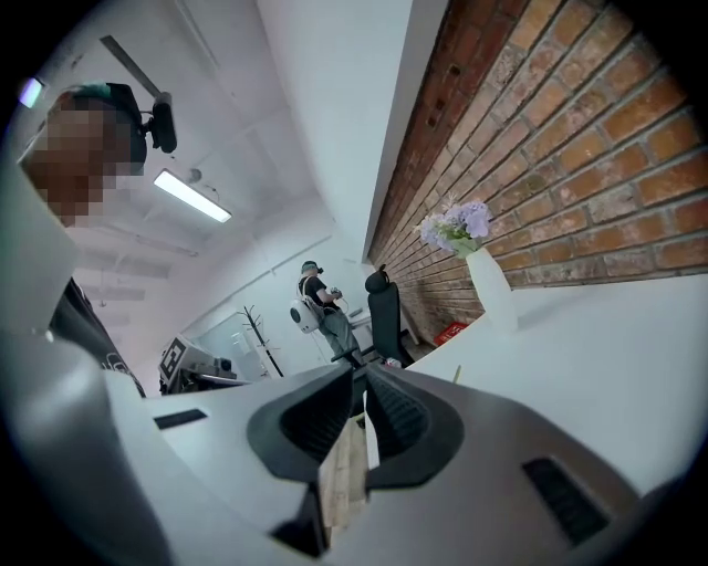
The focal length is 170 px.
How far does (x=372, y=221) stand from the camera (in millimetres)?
1238

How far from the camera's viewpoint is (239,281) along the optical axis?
278.4 cm

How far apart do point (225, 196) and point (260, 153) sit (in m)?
0.917

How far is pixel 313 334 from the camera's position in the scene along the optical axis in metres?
2.740

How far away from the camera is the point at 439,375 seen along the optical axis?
0.343 meters

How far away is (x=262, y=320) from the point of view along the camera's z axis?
2739mm

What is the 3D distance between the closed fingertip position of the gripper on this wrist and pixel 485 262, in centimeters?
35.5

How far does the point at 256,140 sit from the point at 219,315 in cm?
307.5

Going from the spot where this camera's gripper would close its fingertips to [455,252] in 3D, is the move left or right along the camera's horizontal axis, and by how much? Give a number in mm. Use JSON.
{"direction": "right", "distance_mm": 233}

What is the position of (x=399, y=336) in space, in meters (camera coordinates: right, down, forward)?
(0.278, 0.345, 1.024)

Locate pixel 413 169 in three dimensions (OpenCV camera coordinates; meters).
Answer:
(0.253, -0.508, 0.644)

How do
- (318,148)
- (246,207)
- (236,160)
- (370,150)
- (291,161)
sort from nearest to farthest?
1. (370,150)
2. (318,148)
3. (236,160)
4. (291,161)
5. (246,207)

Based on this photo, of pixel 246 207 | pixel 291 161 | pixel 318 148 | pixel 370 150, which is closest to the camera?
pixel 370 150

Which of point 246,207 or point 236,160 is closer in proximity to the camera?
point 236,160

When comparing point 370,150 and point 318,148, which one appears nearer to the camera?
point 370,150

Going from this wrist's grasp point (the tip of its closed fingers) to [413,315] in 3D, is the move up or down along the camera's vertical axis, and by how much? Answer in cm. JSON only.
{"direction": "down", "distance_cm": 34.4}

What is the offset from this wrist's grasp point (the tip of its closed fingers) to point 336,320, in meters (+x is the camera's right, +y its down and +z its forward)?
(-0.227, 0.390, 1.841)

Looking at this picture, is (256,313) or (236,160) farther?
(256,313)

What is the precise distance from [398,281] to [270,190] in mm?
2573

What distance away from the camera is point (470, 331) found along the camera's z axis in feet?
1.401

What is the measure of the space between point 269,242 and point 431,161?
118.70 inches

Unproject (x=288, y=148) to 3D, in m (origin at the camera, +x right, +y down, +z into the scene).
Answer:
(-0.941, -1.851, 1.844)

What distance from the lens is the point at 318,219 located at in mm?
2914

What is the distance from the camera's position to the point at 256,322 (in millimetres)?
2733

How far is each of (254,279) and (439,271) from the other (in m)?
3.007

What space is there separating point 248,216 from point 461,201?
3.461m

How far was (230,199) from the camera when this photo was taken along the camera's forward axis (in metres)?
2.151
